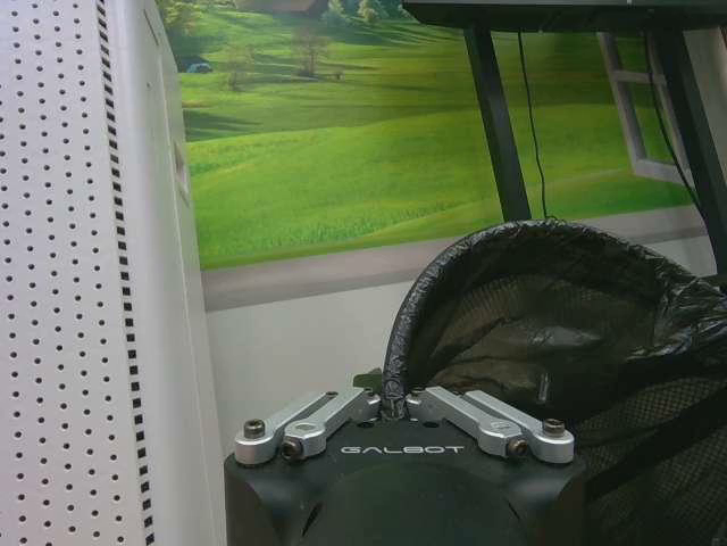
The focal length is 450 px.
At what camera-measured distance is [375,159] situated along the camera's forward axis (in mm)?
985

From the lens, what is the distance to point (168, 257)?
1.508ft

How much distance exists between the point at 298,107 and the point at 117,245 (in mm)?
676

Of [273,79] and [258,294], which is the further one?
[273,79]

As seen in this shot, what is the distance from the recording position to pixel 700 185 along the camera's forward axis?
3.328 ft

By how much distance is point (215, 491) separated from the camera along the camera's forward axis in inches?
20.75

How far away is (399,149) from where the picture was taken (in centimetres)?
100.0

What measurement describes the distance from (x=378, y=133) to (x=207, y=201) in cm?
39.9

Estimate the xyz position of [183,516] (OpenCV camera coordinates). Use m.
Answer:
(-0.158, 0.201, 0.381)

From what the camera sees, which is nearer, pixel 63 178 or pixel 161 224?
pixel 63 178

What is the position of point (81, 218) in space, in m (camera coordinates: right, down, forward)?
(-0.252, -0.055, 0.390)

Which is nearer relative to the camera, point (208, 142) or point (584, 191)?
point (208, 142)

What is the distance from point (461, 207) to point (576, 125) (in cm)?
38.3

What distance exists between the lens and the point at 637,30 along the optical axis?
3.166 ft

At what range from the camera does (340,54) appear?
1.01m

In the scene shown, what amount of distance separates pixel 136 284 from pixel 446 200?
2.419 feet

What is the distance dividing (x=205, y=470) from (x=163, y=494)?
0.11 meters

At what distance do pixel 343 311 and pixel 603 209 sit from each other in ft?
2.22

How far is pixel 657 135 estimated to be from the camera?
1.14 meters

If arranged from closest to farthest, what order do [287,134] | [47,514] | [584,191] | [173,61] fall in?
1. [47,514]
2. [173,61]
3. [287,134]
4. [584,191]

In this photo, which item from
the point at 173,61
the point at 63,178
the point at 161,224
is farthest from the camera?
the point at 173,61

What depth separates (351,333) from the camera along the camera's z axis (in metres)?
0.92

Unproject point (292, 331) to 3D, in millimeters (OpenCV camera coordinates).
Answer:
(-150, 100, 895)
